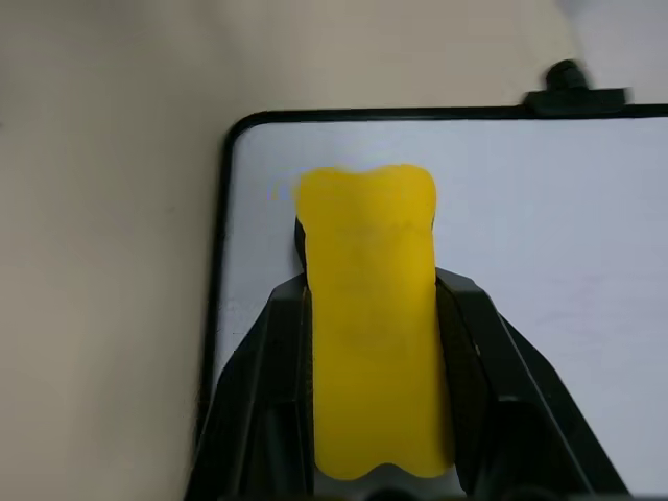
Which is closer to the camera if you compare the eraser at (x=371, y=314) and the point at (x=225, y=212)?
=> The eraser at (x=371, y=314)
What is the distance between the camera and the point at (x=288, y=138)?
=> 0.12 meters
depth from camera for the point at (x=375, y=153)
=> 0.12 meters
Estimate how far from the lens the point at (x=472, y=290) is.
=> 0.08 meters
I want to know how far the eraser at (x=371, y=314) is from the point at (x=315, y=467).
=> 0.03 meters
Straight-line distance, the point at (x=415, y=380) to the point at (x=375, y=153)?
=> 0.07 meters
